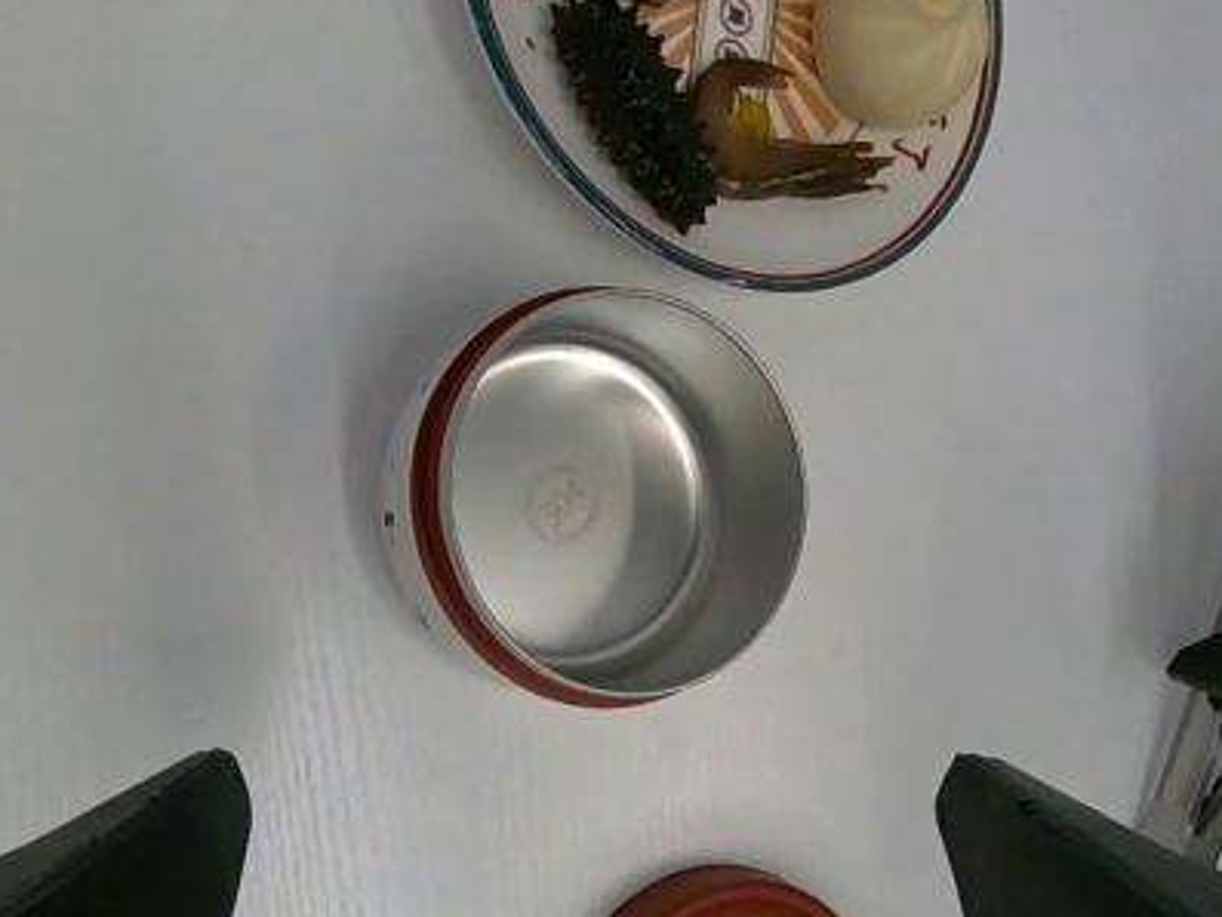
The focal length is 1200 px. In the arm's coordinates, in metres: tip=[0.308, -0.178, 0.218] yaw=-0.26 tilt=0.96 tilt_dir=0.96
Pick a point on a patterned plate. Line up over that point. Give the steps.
Patterned plate: at (746, 7)
Spot straight below the gripper: (277, 704)
Offset right in the image ≈ 0.142 m
Offset up in the image ≈ 0.227 m
Image right, in the arm's axes = (cos(yaw), sin(yaw)) = (cos(-0.26), sin(-0.26)) = (0.966, -0.257)
Image up, in the arm's axes = (-sin(yaw), cos(yaw)) = (0.257, 0.966)
Move = offset right × image right + offset up × image up = 0.142 × (0.966, -0.257) + 0.227 × (0.257, 0.966) = (0.196, 0.183) m
New position = tip + move = (0.308, -0.178) + (0.196, 0.183) = (0.504, 0.005) m
Distance to move = √(0.196² + 0.183²) = 0.268 m
Lined up before the move (within 0.02 m)? 0.268 ≥ 0.02, so no
